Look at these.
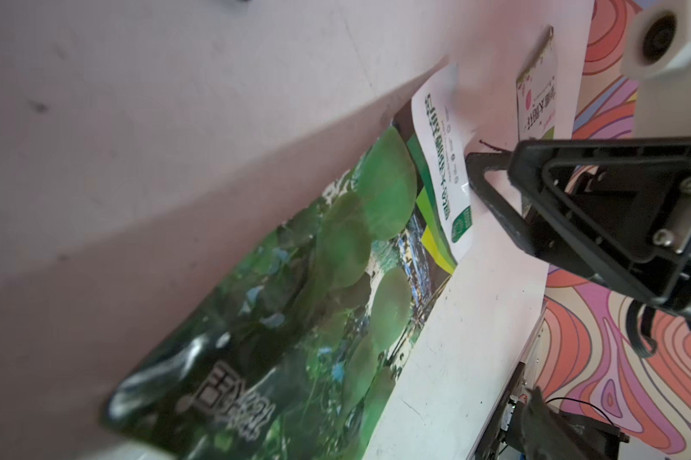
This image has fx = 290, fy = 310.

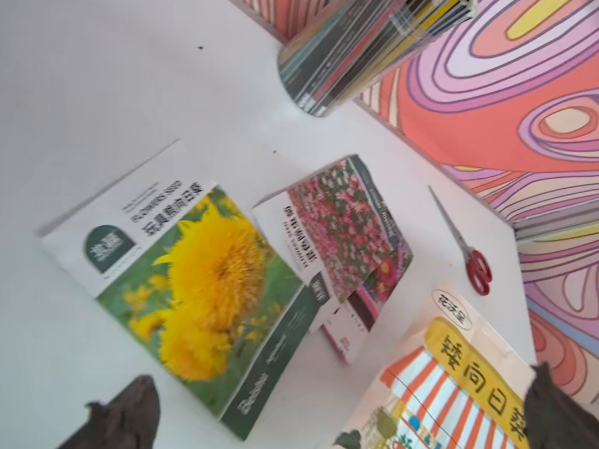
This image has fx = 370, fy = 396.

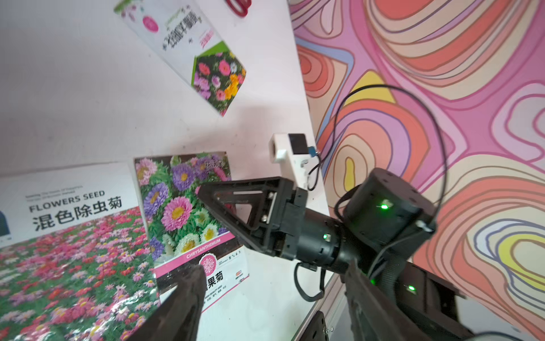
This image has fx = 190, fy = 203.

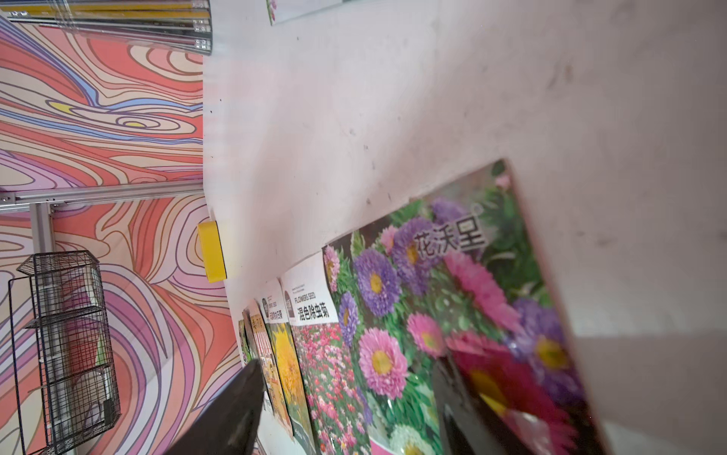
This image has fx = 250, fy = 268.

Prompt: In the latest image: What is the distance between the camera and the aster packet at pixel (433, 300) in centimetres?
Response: 9.6

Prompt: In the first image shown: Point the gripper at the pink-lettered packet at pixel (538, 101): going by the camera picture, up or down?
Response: up

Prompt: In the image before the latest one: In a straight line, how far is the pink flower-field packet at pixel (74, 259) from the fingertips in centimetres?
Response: 17.1

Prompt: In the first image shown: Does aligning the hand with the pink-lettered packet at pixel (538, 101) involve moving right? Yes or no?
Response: yes

